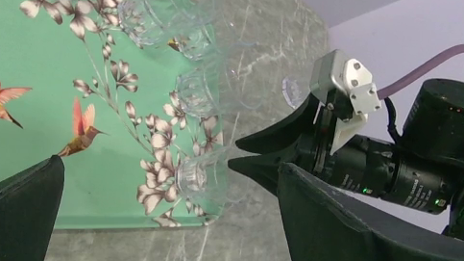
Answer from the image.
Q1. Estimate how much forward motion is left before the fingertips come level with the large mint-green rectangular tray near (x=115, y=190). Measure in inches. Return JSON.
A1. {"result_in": 4.6}

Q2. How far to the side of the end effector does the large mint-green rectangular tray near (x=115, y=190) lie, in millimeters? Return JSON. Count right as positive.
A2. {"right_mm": -67}

